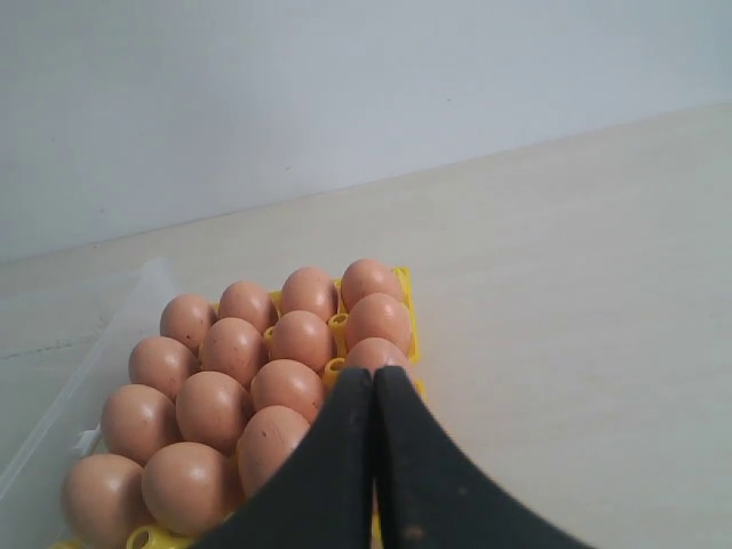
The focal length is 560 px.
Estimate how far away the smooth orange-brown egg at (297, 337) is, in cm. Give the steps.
Physical size ≈ 4.2 cm
Opposite edges: (273, 329), (335, 349)
Size in the image = sqrt((335 - 273)^2 + (349 - 329)^2) = 65 px
Depth = focal length * physical size / size in the image = 560 * 4.2 / 65 = 36.2 cm
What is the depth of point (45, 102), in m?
0.641
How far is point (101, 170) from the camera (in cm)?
69.0
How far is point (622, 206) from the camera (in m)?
0.521
